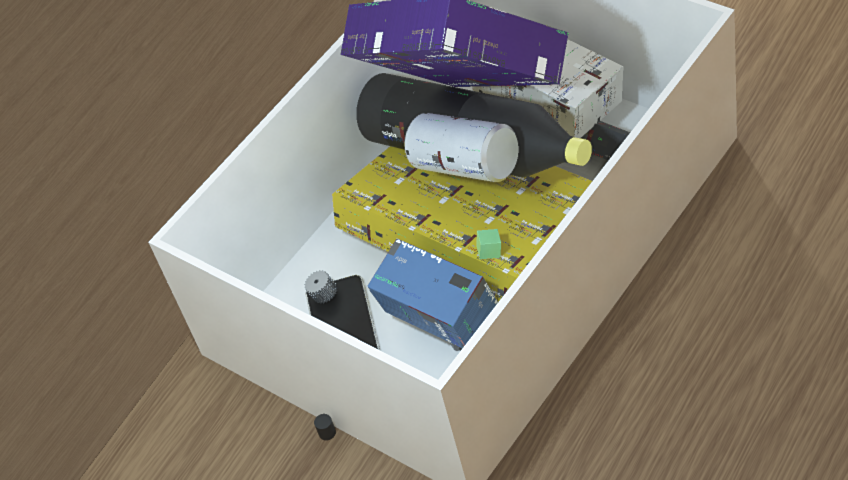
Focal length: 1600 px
Judge whether the cube located at x=488, y=244 lies more than 0.9 m away from the camera. Return a boolean.
Answer:
true
How far away from the viewer does the spot at pixel x=390, y=48 sit, in meters?
Answer:
1.77
Calculate the distance from the box located at x=432, y=293 to the cap located at x=325, y=427. I need it in meters.
Answer:
0.20
Answer this for the image: the spot at pixel x=61, y=439 closer to the camera than the cap located at x=325, y=427? Return a boolean.
Answer:
false
In this picture, how far from the camera is the spot at pixel x=517, y=44, in meters?
Answer:
1.75
How far away from the viewer does the can located at x=461, y=147 sit, in meters?
Answer:
1.80
Along the viewing direction, how far away is the spot at pixel x=402, y=359, in meters?
Answer:
1.89
